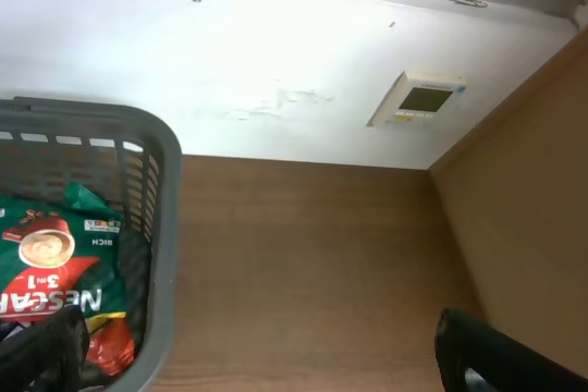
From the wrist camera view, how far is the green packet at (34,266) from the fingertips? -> Approximately 407 mm.
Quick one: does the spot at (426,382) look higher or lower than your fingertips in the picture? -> Lower.
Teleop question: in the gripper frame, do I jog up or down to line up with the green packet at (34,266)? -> Down.
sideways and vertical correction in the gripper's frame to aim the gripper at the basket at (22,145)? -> Left by 282 mm, then down by 46 mm.
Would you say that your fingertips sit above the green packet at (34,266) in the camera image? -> No.
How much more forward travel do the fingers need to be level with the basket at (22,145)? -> Approximately 321 mm.
